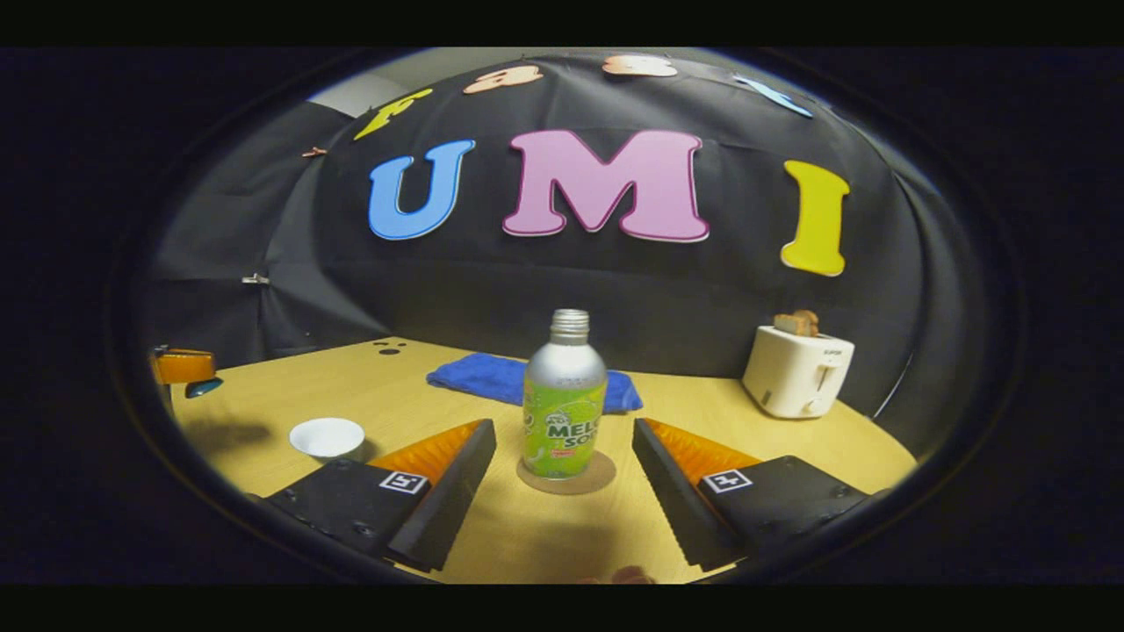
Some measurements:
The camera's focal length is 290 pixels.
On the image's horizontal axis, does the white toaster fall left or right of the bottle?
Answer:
right
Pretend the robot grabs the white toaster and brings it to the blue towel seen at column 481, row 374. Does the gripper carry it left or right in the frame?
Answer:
left
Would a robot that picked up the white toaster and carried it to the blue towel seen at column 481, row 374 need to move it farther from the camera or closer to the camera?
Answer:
farther
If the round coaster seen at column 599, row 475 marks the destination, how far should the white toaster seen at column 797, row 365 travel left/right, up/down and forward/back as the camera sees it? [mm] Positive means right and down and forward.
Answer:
[-315, 102, -70]
